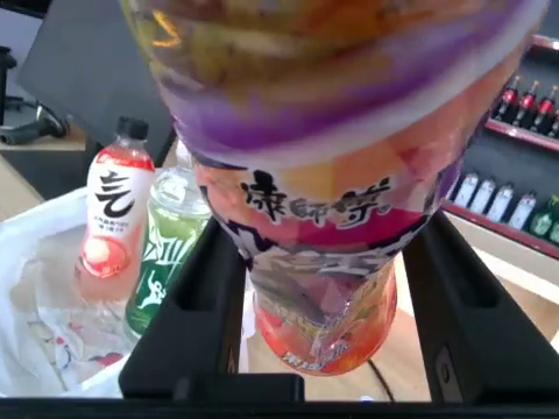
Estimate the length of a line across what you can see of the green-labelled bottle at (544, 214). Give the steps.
Actual size: about 16.2 cm
Opposite edges: (537, 236), (550, 198)
Apparent size = sqrt((550 - 537)^2 + (236 - 198)^2) = 40 px
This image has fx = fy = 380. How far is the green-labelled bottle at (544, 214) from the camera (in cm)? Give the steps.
Distance from the camera = focal length * actual size / apparent size = 380 * 16.2 / 40 = 153.9 cm
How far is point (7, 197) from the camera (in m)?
0.575
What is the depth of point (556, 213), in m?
1.482
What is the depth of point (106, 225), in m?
0.395
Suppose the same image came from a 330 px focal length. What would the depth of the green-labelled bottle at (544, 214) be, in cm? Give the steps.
Distance from the camera = focal length * actual size / apparent size = 330 * 16.2 / 40 = 133.7 cm
